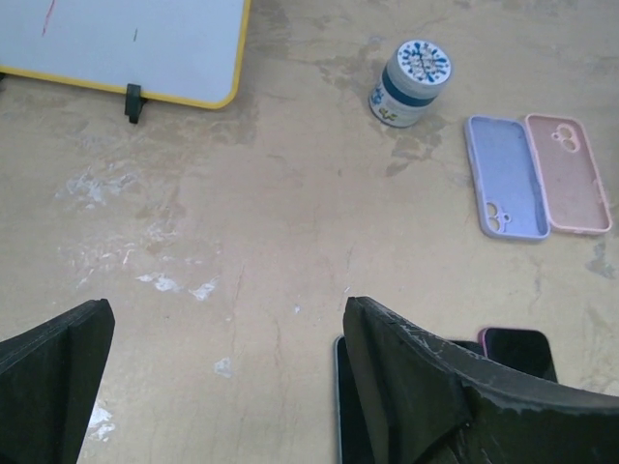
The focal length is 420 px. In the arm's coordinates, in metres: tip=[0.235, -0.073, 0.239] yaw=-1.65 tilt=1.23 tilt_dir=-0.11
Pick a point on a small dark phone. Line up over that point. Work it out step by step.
Small dark phone: at (515, 347)
Where the gripper would land: (211, 367)
Error right in the image ≈ 0.286 m
Error up in the image ≈ 0.022 m
Image right, in the arm's axes = (cos(yaw), sin(yaw)) = (cos(-1.65), sin(-1.65)) = (-0.079, -0.997)
Image up, in the arm's axes = (-sin(yaw), cos(yaw)) = (0.997, -0.079)
Move = error right × image right + error up × image up = 0.286 × (-0.079, -0.997) + 0.022 × (0.997, -0.079) = (-0.001, -0.287) m
Goal = tip + move = (0.235, -0.073) + (-0.001, -0.287) = (0.234, -0.360) m
Distance to move = √((-0.001)² + (-0.287)²) = 0.287 m
Already lined up (within 0.02 m)? 0.287 ≥ 0.02, so no
